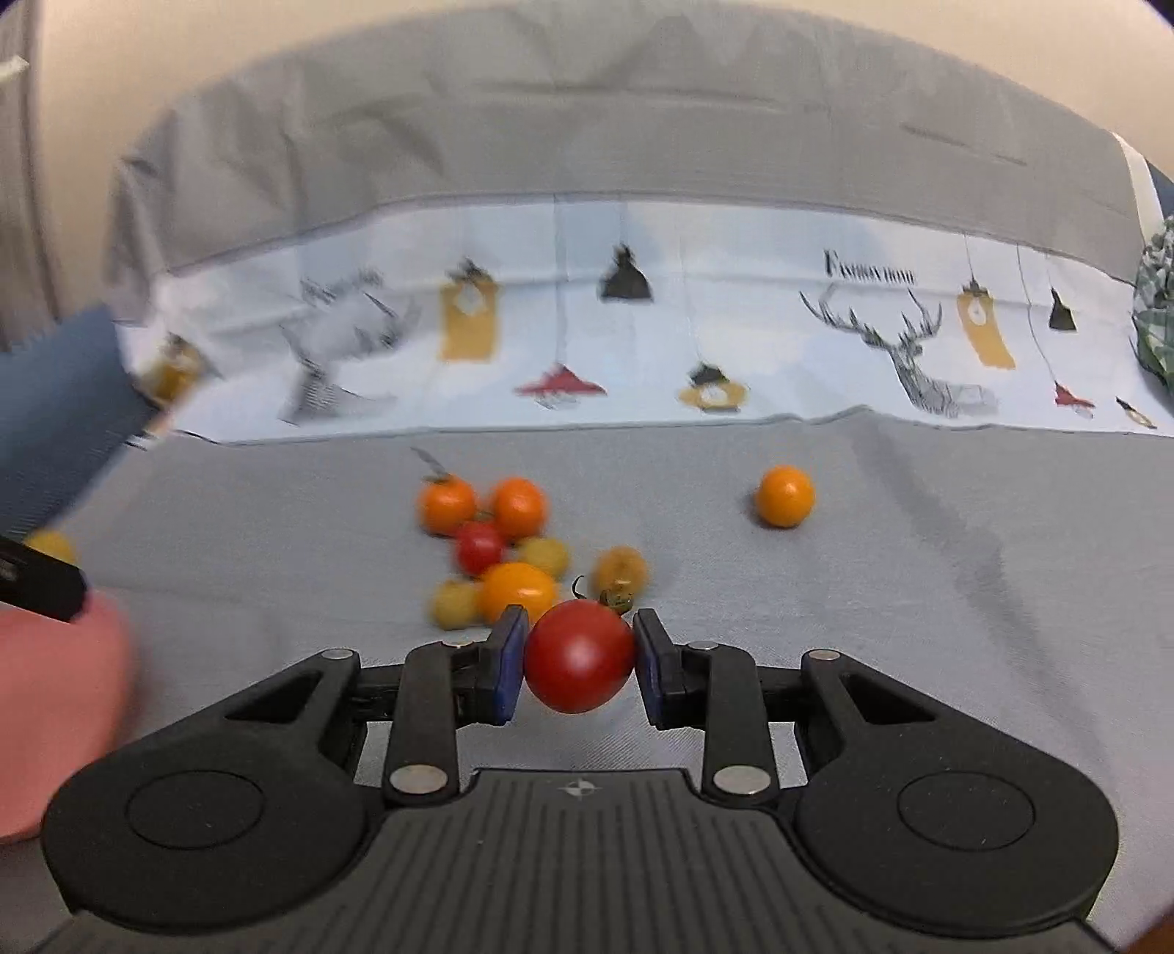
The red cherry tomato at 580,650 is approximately 2.8 cm in width.
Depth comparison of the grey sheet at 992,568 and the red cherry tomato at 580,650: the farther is the grey sheet.
